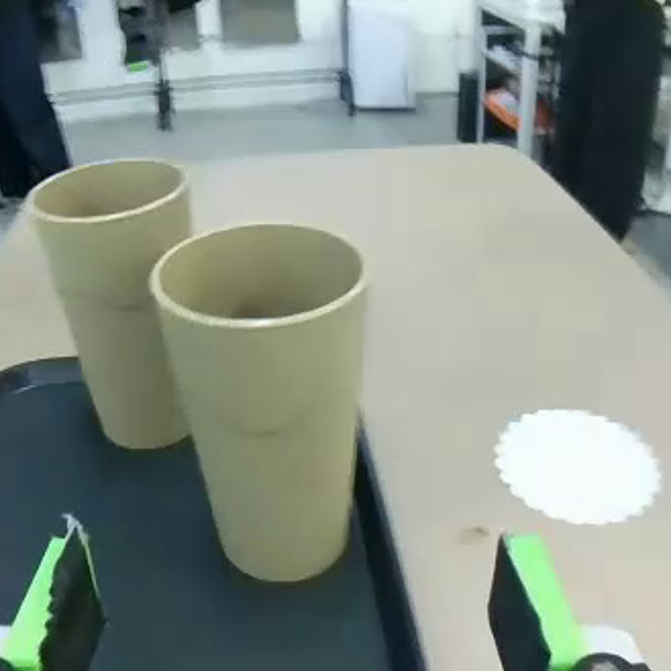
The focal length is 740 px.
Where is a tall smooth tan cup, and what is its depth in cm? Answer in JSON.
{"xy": [274, 451], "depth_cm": 29.2}
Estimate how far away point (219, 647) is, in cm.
31.8
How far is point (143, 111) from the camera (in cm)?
400.7
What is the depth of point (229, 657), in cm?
31.3
